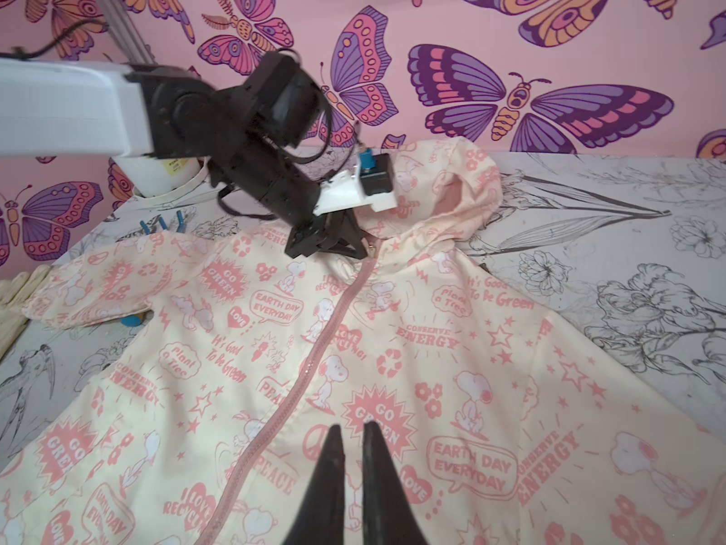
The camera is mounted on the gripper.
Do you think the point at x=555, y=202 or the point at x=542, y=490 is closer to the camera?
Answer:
The point at x=542, y=490.
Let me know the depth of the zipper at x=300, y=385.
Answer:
About 32.6 centimetres.
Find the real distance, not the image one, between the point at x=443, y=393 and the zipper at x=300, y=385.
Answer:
About 14.7 centimetres.
